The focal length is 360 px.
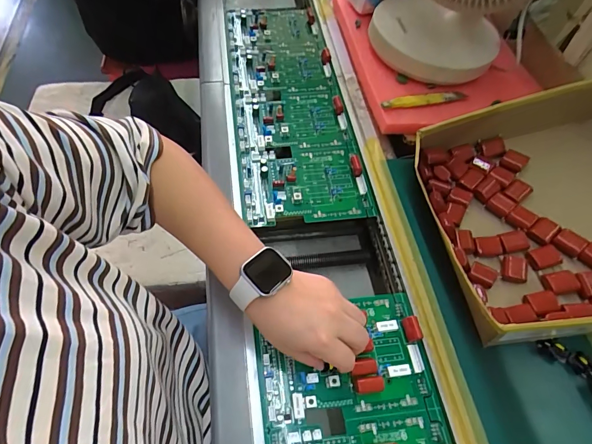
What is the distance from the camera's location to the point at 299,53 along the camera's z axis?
624 mm

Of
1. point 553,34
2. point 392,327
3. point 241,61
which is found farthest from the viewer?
point 553,34

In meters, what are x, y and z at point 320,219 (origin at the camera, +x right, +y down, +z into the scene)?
(0.031, -0.003, 0.469)

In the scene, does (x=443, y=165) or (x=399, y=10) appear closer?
(x=443, y=165)

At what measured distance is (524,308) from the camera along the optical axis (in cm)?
39.4

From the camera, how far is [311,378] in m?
0.36

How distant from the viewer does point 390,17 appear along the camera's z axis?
58.6cm

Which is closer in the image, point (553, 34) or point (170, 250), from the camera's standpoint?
point (170, 250)

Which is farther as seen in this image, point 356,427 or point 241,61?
point 241,61

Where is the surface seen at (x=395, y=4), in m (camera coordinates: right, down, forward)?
(0.157, -0.346, 0.594)

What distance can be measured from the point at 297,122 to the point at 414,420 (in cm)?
41.1

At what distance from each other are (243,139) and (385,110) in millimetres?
203

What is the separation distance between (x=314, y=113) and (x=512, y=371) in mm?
417

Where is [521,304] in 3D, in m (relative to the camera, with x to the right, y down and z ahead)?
(0.238, 0.088, 0.397)

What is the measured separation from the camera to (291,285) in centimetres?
32.0

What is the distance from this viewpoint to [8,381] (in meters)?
0.18

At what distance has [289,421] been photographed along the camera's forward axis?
34.3cm

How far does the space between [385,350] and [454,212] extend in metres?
0.19

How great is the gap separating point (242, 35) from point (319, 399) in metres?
0.59

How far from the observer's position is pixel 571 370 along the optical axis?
0.39 meters

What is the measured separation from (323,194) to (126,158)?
0.26 metres

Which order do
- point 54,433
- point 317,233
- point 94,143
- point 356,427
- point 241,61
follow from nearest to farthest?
1. point 54,433
2. point 94,143
3. point 356,427
4. point 317,233
5. point 241,61

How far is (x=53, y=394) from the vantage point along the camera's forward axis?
19.6 centimetres
